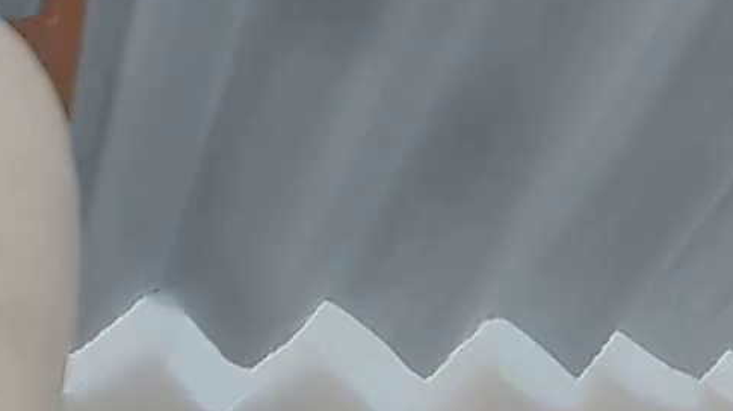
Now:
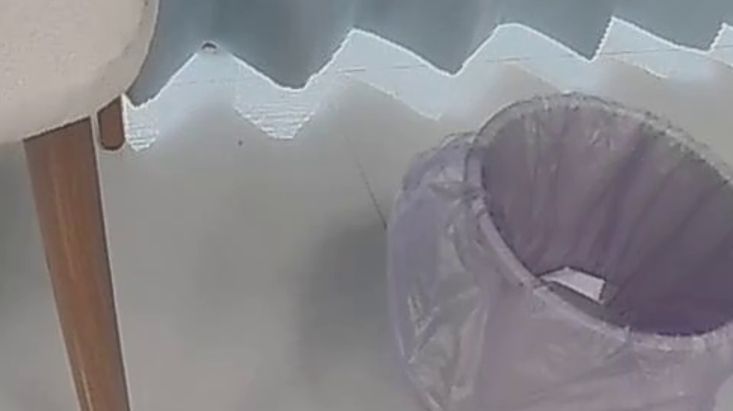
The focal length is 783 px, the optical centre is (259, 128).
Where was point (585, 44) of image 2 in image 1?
[576, 360]
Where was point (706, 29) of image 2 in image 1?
[707, 355]
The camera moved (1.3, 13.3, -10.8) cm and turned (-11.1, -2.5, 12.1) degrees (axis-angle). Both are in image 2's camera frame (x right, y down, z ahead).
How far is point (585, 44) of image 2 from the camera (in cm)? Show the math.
Match in image 1: (576, 360)
Lens distortion: too large to triangulate
Estimated depth ≈ 103.1 cm
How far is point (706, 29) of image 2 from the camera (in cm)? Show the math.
Match in image 1: (707, 355)
Lens distortion: too large to triangulate
Estimated depth ≈ 106.5 cm
